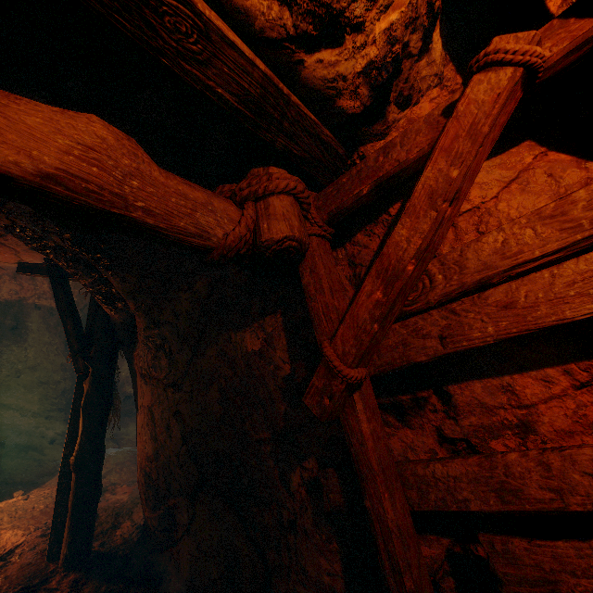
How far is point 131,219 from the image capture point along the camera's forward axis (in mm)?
1319

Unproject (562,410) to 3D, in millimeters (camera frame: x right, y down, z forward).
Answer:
(1345, 573, 1497)

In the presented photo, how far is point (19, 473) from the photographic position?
6465 mm

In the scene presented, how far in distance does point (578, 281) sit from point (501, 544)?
1162mm

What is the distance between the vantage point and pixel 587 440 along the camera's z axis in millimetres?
1434

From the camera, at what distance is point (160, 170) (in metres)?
1.38

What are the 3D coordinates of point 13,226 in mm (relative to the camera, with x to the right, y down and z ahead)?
(-3597, -889, 3768)

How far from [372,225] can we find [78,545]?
5704 mm

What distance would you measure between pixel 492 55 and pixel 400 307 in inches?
43.8

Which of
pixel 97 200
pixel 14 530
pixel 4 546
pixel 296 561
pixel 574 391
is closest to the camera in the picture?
pixel 97 200

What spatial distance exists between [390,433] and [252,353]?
1295mm

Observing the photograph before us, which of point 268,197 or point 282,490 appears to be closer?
point 268,197

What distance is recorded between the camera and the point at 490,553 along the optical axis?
1.29m

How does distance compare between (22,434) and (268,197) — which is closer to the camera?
(268,197)

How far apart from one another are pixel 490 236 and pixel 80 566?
624 centimetres

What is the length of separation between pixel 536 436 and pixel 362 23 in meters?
2.21

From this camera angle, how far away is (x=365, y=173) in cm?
178

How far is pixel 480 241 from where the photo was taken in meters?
1.49

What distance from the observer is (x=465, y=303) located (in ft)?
4.87

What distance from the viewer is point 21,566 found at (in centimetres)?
404

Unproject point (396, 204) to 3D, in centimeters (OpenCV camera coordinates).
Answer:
(65, -60, 193)

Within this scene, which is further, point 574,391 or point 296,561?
point 296,561

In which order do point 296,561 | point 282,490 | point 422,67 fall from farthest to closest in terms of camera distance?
point 282,490 → point 296,561 → point 422,67
